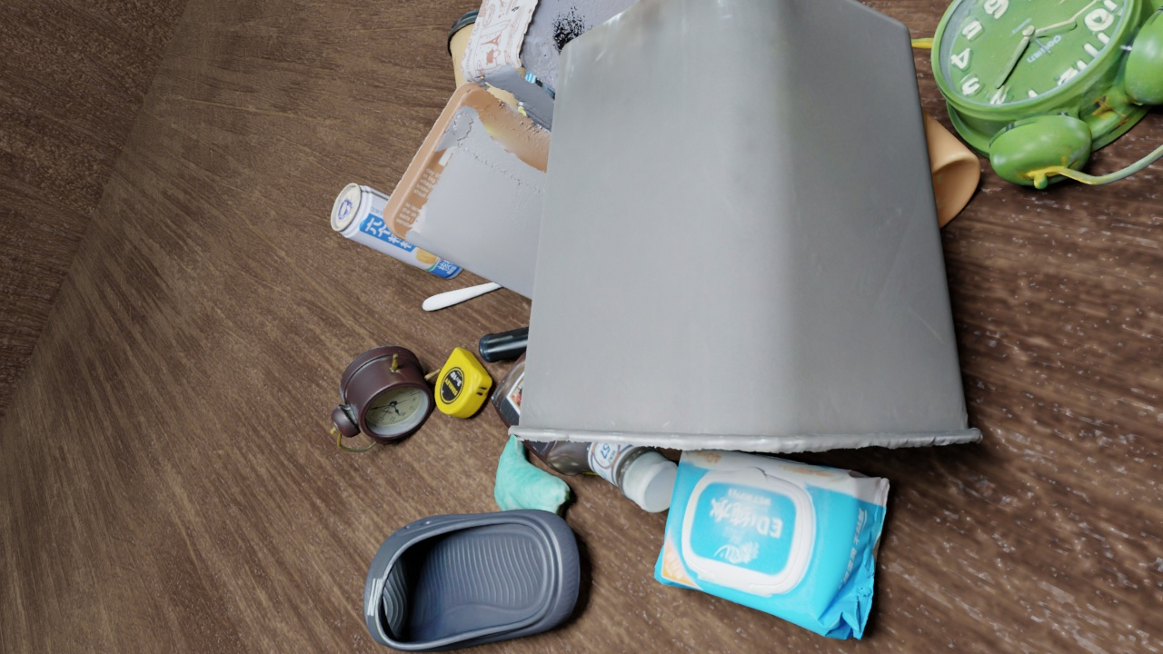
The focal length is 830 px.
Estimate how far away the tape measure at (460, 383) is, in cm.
76.9
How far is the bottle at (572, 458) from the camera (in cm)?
61.7
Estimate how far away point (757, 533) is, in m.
0.454
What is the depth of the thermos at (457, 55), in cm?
85.0
